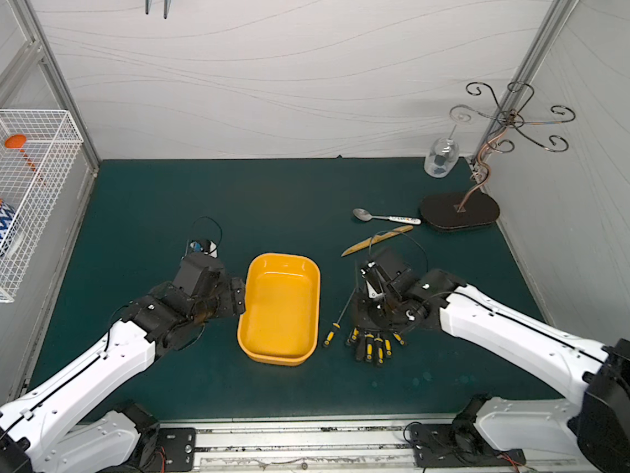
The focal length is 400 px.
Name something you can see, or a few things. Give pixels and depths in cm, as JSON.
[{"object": "spoon with white cartoon handle", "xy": [357, 213], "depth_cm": 109.5}]
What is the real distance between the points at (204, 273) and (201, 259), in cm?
3.7
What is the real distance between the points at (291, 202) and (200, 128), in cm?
35.2
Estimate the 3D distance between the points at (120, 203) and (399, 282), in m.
0.793
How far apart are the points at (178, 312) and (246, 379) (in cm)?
32.7
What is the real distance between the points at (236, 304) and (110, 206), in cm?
56.1
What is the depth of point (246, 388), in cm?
83.2
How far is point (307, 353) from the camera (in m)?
0.806
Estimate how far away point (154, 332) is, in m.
0.551
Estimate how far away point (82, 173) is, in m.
1.223
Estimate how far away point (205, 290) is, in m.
0.630
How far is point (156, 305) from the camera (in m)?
0.591
